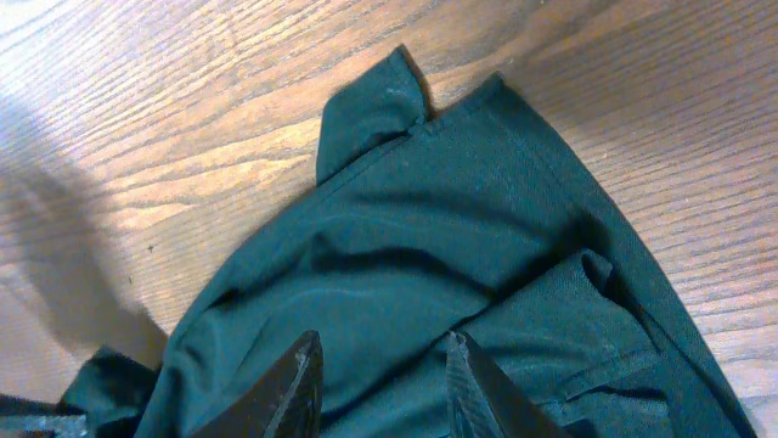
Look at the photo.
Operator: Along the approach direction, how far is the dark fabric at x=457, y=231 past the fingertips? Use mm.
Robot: 123mm
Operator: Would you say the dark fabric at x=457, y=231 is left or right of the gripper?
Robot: Right
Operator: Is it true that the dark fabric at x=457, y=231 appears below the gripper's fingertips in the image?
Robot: No
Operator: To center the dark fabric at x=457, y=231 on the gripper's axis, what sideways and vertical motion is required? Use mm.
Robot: 39mm right, then 26mm down
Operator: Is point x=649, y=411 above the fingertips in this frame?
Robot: No
